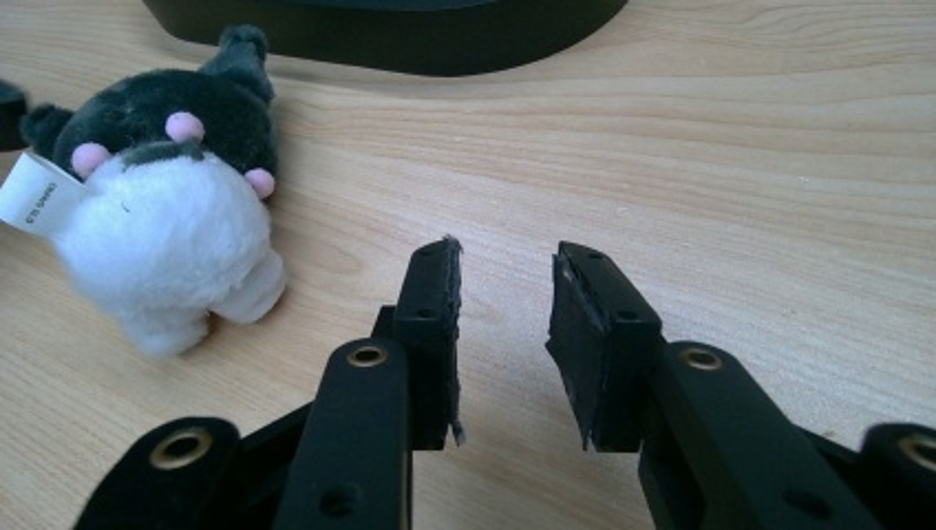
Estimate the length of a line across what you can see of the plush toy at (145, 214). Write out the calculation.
Physical span ~ 7.1 cm
Opposite edges: (57, 250), (274, 162)
Span in pixels = sqrt((274 - 57)**2 + (250 - 162)**2) = 234 px
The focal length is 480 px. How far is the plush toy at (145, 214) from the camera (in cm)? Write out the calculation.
Depth = focal length * physical span / span in pixels = 480 * 7.1 / 234 = 14.6 cm
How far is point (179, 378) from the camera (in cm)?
15.1
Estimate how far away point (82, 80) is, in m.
0.265
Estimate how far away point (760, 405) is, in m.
0.061
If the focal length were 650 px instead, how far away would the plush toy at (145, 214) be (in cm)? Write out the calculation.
Depth = focal length * physical span / span in pixels = 650 * 7.1 / 234 = 19.7 cm
